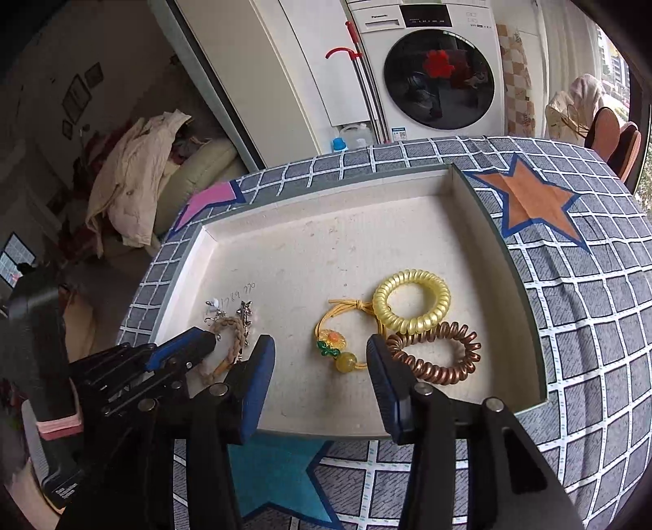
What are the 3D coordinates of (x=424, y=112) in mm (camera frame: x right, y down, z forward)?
(445, -687, 914)

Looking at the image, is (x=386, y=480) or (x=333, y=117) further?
(x=333, y=117)

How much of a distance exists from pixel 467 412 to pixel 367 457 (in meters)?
0.085

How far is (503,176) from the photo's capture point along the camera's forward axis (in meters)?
0.218

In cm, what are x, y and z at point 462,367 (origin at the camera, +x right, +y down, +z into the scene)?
(8.1, 5.9, 12.2)

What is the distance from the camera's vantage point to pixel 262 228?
27.8 cm

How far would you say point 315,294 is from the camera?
0.654 feet

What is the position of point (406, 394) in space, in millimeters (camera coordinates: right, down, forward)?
(28, 43, 73)

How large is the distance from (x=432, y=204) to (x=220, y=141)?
3.395 feet

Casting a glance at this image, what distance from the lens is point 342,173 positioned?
30.8cm

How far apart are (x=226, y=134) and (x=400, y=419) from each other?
121.2cm

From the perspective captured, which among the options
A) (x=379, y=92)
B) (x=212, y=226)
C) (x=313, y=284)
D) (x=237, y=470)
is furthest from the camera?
(x=379, y=92)

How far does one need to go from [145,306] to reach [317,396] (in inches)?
11.09

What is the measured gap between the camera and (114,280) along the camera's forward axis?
1.186 meters

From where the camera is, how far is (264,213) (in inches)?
10.37

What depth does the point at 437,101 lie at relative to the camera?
2.787 ft

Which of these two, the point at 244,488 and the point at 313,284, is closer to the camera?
the point at 244,488

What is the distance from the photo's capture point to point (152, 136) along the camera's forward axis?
0.786m

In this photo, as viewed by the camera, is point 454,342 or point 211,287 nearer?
point 454,342

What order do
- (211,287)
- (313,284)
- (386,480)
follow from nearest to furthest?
(386,480), (313,284), (211,287)

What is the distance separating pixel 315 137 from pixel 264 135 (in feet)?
0.688

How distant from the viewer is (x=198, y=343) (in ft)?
0.543

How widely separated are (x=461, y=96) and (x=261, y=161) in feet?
3.100
